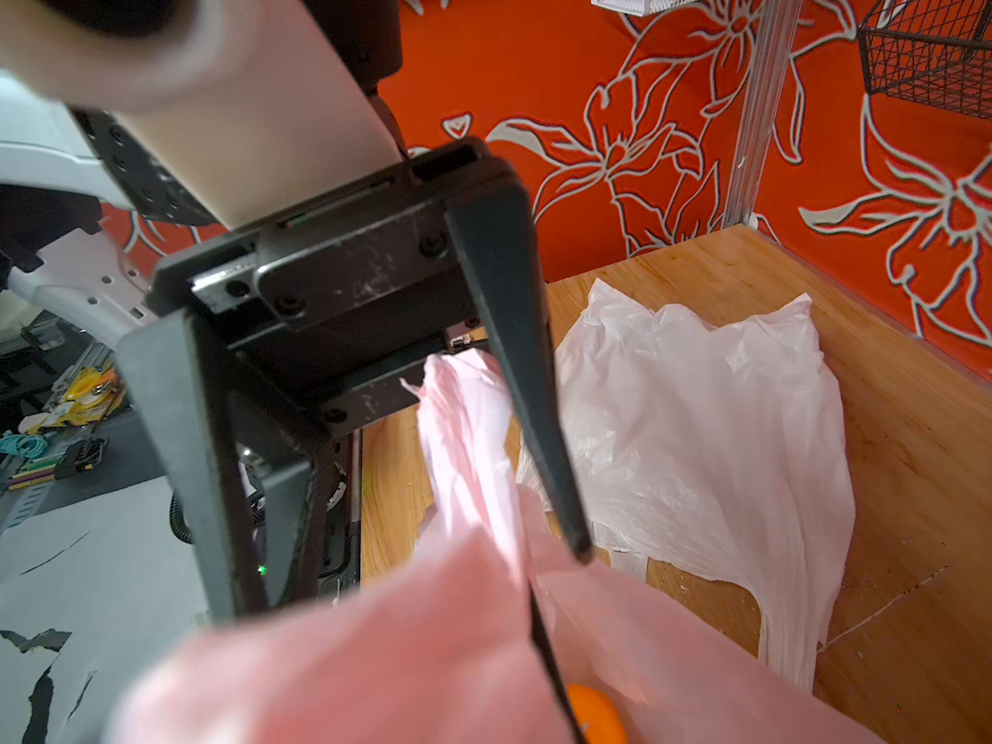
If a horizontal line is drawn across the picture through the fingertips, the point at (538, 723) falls below it.
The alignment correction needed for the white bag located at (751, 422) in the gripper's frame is 24.7 cm to the right and 15.1 cm down.
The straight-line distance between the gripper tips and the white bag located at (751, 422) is 41.1 cm.
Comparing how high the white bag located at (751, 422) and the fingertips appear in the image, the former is higher.
